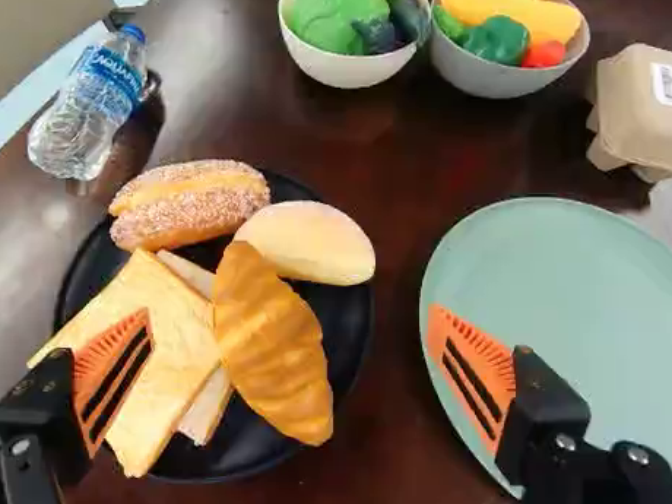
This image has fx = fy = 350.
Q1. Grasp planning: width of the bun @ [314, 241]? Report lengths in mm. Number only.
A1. 60

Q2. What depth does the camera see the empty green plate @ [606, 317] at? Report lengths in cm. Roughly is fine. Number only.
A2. 28

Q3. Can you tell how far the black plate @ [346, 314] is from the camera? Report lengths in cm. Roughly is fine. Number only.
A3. 28

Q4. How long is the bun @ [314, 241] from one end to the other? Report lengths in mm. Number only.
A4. 108

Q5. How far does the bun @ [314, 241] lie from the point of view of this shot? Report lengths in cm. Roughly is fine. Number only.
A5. 26

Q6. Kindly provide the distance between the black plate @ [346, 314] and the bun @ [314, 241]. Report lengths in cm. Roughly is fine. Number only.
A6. 7

